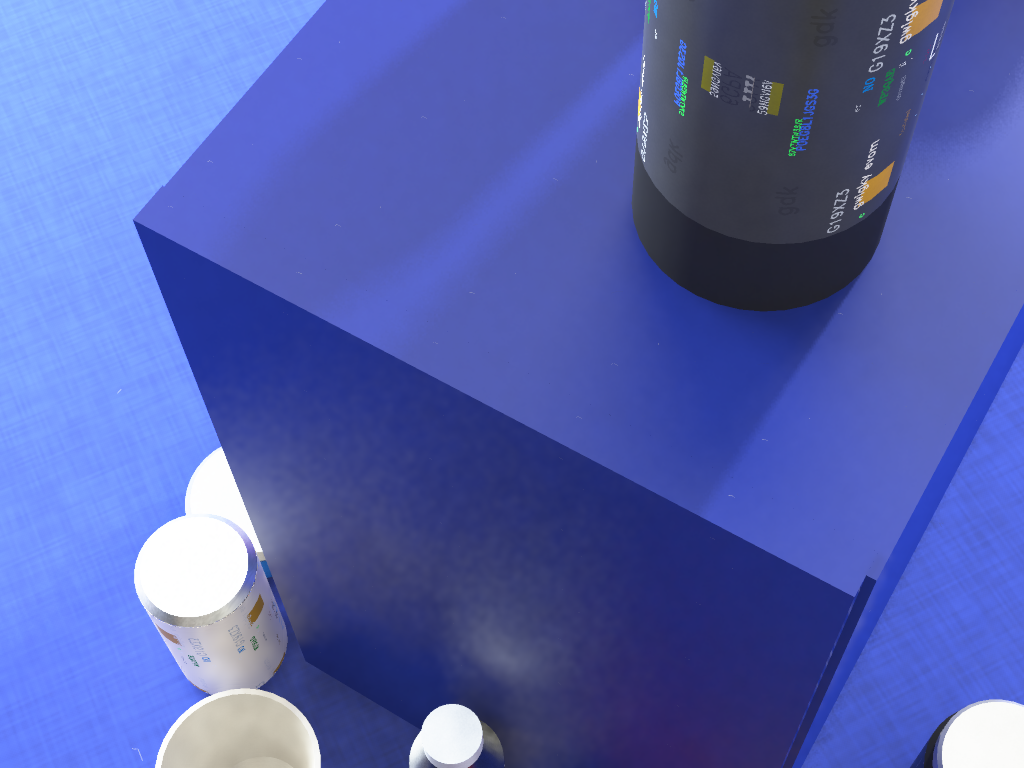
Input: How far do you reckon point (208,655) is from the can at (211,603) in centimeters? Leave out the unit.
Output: 4.9
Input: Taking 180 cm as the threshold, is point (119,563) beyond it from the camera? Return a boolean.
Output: false
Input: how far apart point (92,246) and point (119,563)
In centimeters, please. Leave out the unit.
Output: 24.3
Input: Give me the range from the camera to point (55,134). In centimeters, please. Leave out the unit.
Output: 116.0
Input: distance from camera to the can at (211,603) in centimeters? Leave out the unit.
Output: 84.7
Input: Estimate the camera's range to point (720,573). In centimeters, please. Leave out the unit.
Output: 52.9
